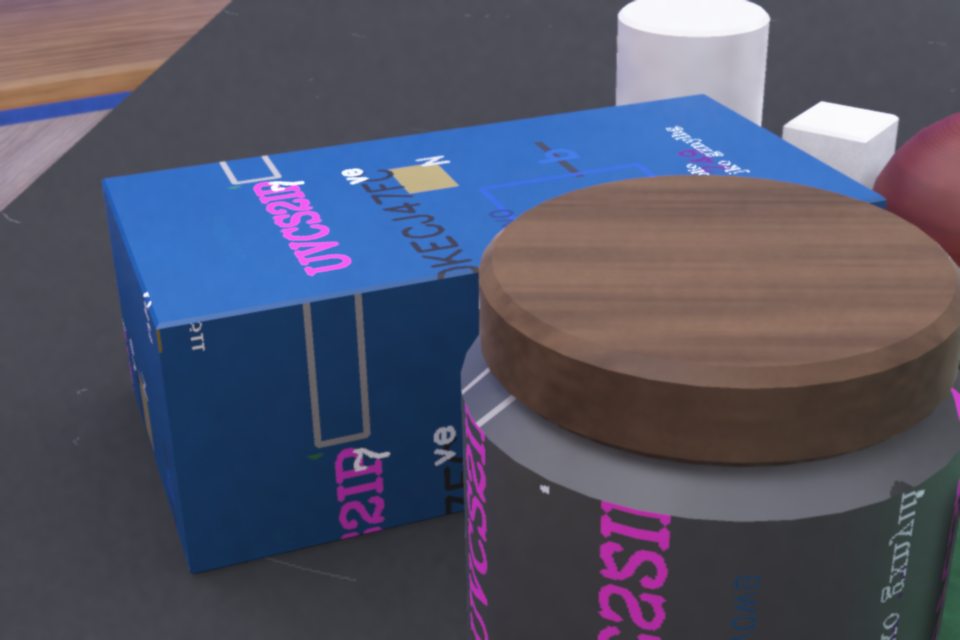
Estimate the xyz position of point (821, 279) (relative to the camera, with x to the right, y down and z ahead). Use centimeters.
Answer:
(4.8, -0.6, 19.3)

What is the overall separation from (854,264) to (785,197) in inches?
1.04

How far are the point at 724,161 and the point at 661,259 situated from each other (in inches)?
5.60

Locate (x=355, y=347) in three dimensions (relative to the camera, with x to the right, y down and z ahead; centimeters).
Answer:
(-2.6, 0.6, 28.0)

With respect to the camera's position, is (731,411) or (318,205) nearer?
(731,411)

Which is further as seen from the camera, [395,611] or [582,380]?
[395,611]

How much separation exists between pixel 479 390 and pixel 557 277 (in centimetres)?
2.1

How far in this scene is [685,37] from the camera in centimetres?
40.5

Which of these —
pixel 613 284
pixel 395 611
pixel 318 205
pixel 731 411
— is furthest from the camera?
pixel 318 205

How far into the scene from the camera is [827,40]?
645 millimetres

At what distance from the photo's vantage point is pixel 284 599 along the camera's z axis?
0.282 metres

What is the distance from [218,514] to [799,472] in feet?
0.476

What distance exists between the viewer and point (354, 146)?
350mm

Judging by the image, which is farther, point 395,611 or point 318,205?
point 318,205

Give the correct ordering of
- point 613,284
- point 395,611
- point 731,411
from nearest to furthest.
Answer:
point 731,411 → point 613,284 → point 395,611

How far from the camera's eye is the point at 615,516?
181mm

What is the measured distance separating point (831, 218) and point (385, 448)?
4.65 inches

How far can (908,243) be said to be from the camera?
0.204 m

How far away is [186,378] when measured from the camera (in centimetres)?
26.9

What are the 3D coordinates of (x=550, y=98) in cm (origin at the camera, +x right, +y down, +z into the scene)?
(3.0, -9.3, 57.4)

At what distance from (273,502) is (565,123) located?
0.442 feet

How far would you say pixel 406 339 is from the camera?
0.929ft

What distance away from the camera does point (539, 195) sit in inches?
12.51
